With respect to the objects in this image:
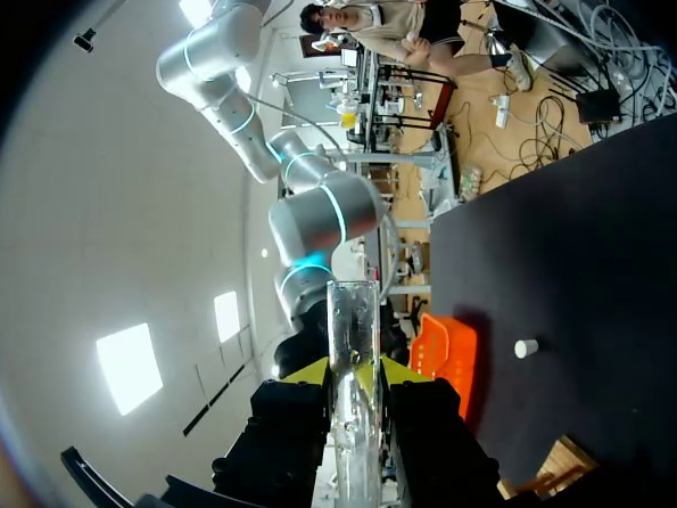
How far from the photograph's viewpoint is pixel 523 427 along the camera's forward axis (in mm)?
184

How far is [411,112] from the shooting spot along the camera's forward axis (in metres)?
3.05

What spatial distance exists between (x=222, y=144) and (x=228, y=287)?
2.00 meters

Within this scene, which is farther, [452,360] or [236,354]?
[236,354]

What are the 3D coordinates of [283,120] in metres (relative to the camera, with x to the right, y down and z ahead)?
(-1.423, -3.411, 5.382)

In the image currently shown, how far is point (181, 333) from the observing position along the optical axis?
193.0cm

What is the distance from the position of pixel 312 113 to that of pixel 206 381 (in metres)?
5.64

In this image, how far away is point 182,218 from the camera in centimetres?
210.4

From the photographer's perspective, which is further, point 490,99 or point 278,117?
point 278,117

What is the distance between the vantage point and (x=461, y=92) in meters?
1.52

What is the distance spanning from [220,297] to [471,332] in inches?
119.60

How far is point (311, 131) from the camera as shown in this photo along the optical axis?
17.581ft

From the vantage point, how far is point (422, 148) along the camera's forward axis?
2269 millimetres

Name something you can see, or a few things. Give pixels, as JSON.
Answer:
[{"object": "glass test tube", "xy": [351, 314]}]

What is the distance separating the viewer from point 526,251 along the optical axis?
0.24 meters

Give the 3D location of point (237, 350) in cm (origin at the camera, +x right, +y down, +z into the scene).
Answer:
(-148.9, 136.5, 309.4)

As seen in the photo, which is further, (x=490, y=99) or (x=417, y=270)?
(x=417, y=270)

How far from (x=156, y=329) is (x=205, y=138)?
219.1 centimetres
